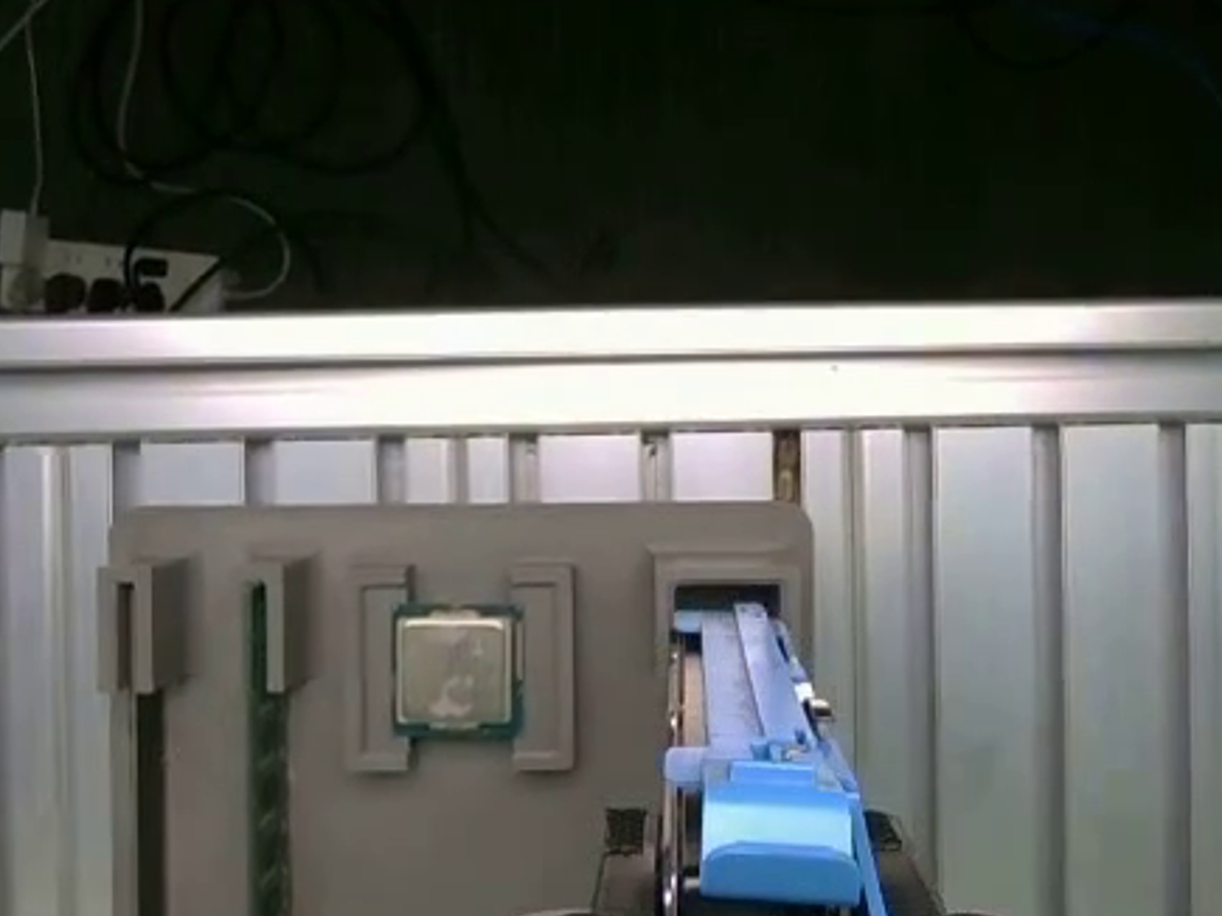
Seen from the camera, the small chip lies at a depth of 12.4 in.
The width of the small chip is 1.3 in.
